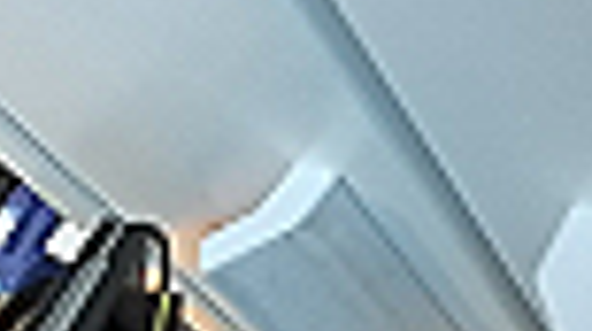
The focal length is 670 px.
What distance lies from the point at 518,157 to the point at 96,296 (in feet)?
0.363

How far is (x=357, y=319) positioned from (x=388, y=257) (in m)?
0.015

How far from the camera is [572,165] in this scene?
0.086 metres

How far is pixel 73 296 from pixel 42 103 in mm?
129

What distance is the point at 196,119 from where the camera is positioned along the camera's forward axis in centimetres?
17.2

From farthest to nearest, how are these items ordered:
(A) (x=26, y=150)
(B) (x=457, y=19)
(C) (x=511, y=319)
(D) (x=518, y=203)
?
(A) (x=26, y=150)
(C) (x=511, y=319)
(D) (x=518, y=203)
(B) (x=457, y=19)

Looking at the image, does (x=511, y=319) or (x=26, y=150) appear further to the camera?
(x=26, y=150)

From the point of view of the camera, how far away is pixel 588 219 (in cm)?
8.9

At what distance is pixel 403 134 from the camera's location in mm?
109

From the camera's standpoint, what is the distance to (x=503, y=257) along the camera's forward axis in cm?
11.8

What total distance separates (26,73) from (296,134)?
0.149 meters

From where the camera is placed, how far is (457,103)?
0.093m

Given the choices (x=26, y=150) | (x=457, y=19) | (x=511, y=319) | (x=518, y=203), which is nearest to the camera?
(x=457, y=19)

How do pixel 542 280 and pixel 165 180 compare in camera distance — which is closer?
pixel 542 280

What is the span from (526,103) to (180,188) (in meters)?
0.176

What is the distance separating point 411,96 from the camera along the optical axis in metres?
0.099

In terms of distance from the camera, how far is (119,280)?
17.4 cm

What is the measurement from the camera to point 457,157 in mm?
103

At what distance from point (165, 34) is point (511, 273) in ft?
0.273

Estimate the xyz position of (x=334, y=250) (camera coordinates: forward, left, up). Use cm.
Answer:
(13.5, -0.8, -1.7)

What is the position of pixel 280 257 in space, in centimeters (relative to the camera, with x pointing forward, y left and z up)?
(13.3, 0.2, -1.8)

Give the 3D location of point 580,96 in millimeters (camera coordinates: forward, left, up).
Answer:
(75, -34, 8)
